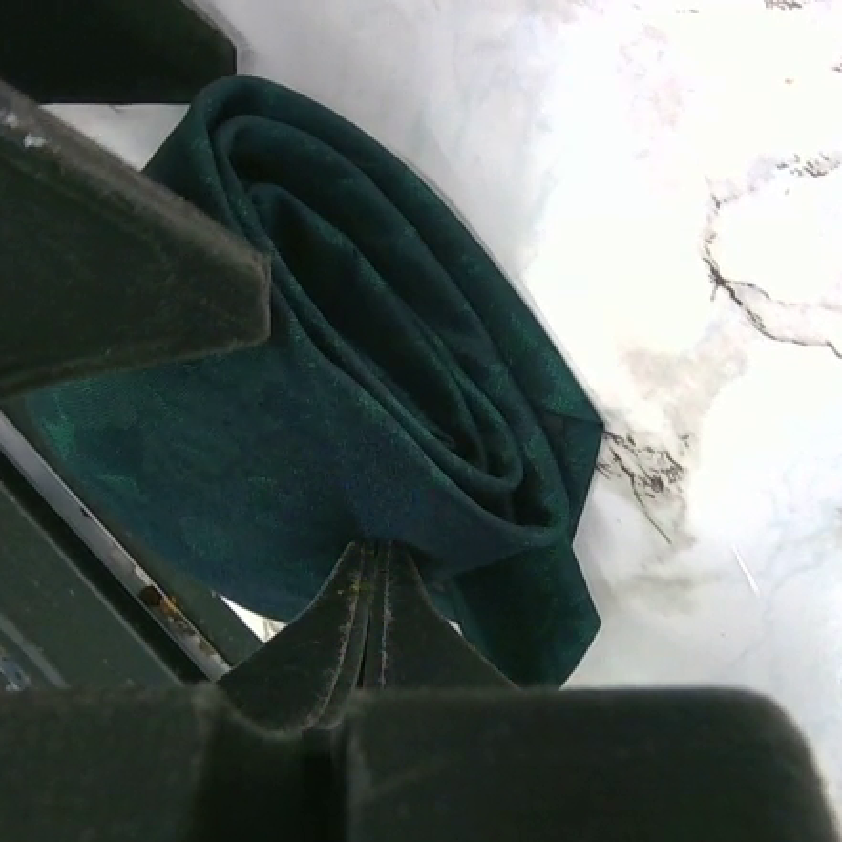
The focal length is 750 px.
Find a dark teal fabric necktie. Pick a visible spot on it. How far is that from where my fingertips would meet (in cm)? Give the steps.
Where the fingertips would meet: pixel (379, 561), depth: about 14.9 cm
Dark teal fabric necktie: pixel (411, 411), depth: about 13.8 cm
Ahead = object depth - fingertip depth = 13.8 - 14.9 = -1.1 cm
Right of the fingertips: about 0.6 cm
Down from the fingertips: about -2.9 cm
Straight-line distance = sqrt(ahead^2 + right^2 + down^2) = sqrt((-1.1)^2 + 0.6^2 + (-2.9)^2) = 3.2 cm
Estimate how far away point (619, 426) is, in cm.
15.1
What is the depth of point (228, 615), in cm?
21.5
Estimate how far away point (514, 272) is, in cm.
14.9
